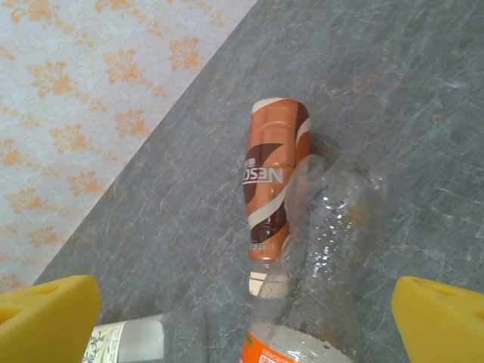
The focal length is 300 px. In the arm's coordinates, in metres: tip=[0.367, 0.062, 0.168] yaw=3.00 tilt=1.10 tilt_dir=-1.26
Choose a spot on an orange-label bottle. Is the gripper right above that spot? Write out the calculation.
Orange-label bottle: pixel (325, 249)
Spot straight below the gripper: (391, 311)
Offset right in the picture ~ -0.016 m
Offset up in the picture ~ 0.034 m
Picture right, in the arm's axes = (cos(yaw), sin(yaw)) = (cos(3.00), sin(3.00)) = (-0.990, 0.141)
Picture up, in the arm's axes = (-sin(yaw), cos(yaw)) = (-0.141, -0.990)
Move = offset right * picture right + offset up * picture up = -0.016 * (-0.990, 0.141) + 0.034 * (-0.141, -0.990) = (0.011, -0.036) m
Target = tip + move = (0.367, 0.062) + (0.011, -0.036) = (0.378, 0.026) m
Length of the move = sqrt(0.011**2 + (-0.036)**2) = 0.038 m
Lined up (within 0.02 m)? 0.038 >= 0.02, so no
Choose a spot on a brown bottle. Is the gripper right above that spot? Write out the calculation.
Brown bottle: pixel (272, 178)
Spot straight below the gripper: (391, 311)
Offset right in the picture ~ -0.053 m
Offset up in the picture ~ 0.096 m
Picture right, in the arm's axes = (cos(yaw), sin(yaw)) = (cos(3.00), sin(3.00)) = (-0.990, 0.141)
Picture up, in the arm's axes = (-sin(yaw), cos(yaw)) = (-0.141, -0.990)
Move = offset right * picture right + offset up * picture up = -0.053 * (-0.990, 0.141) + 0.096 * (-0.141, -0.990) = (0.039, -0.103) m
Target = tip + move = (0.367, 0.062) + (0.039, -0.103) = (0.406, -0.041) m
Length of the move = sqrt(0.039**2 + (-0.103)**2) = 0.110 m
Lined up (within 0.02 m)? 0.110 >= 0.02, so no
